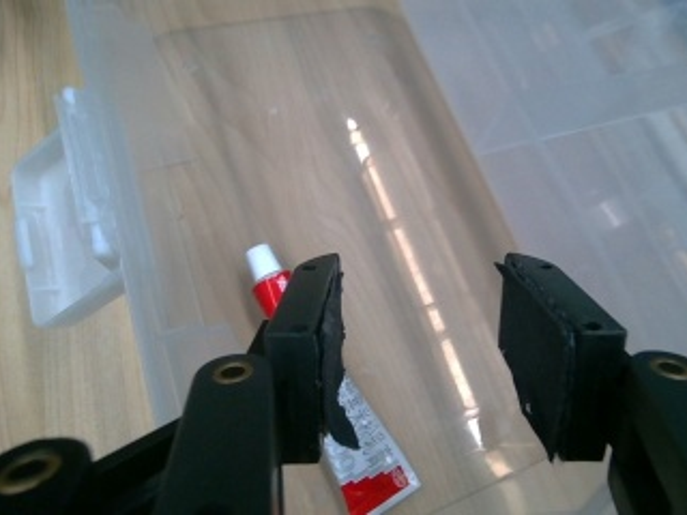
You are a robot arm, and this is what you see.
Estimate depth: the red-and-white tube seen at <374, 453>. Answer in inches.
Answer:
about 8.5 in
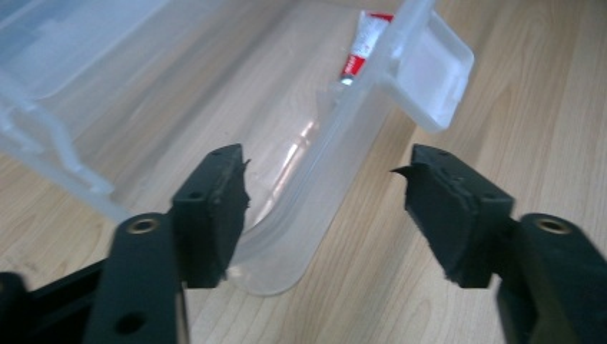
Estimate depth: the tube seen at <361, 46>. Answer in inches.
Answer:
about 11.8 in
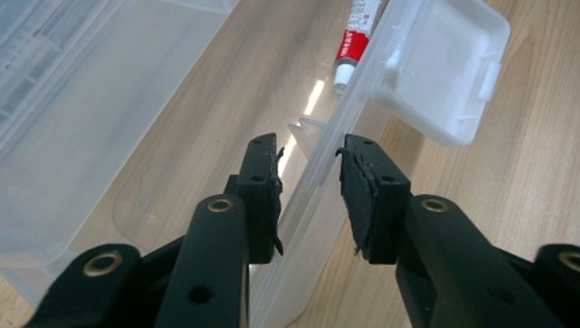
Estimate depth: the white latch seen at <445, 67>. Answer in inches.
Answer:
about 5.4 in
